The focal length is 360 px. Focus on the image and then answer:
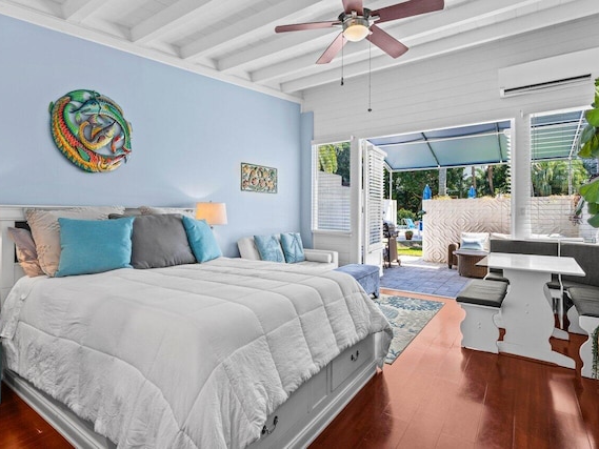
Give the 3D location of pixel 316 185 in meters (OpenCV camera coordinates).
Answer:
(0.28, -0.65, 5.99)

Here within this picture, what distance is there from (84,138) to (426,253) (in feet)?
24.1

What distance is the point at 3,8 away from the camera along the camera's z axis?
2.85m

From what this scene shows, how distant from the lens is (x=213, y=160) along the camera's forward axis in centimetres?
455

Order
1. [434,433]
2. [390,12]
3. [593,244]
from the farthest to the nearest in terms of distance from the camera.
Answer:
[593,244], [390,12], [434,433]

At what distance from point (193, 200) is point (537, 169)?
4107mm

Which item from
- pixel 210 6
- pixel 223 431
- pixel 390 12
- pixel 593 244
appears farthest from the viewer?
pixel 593 244

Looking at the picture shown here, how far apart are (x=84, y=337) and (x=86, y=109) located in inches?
94.4

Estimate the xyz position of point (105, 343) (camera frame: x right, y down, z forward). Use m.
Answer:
(-0.90, 0.55, 1.64)

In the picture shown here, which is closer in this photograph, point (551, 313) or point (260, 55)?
point (551, 313)

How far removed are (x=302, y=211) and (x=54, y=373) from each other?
4.48 m

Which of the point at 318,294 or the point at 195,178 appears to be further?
the point at 195,178

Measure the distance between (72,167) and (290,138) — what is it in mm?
3324

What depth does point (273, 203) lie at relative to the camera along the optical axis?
18.0 ft

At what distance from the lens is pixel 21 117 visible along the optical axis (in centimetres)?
293

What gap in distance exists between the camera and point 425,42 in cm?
415

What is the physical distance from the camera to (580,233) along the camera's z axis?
4.10 metres

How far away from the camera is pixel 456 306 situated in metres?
4.49

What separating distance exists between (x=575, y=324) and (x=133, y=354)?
4010 millimetres

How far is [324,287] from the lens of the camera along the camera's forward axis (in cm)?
218

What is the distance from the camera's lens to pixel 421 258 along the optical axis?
9.09 m

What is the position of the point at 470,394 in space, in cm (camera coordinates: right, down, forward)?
(114, 115, 240)

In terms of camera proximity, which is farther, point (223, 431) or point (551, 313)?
point (551, 313)
